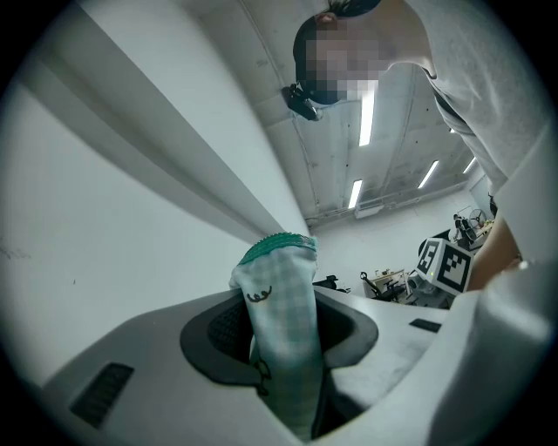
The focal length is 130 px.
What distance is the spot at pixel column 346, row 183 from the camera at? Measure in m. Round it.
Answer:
3.6
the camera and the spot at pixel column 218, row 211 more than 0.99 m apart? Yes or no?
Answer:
No.
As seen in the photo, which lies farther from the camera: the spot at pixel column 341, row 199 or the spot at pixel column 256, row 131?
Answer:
spot at pixel column 341, row 199
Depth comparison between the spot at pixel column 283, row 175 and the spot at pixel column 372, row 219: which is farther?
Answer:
spot at pixel column 372, row 219
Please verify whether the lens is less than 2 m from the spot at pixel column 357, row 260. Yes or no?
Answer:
No.
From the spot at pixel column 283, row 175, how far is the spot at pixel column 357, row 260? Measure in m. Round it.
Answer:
4.1
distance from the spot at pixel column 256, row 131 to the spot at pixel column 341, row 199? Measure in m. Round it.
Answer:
3.7
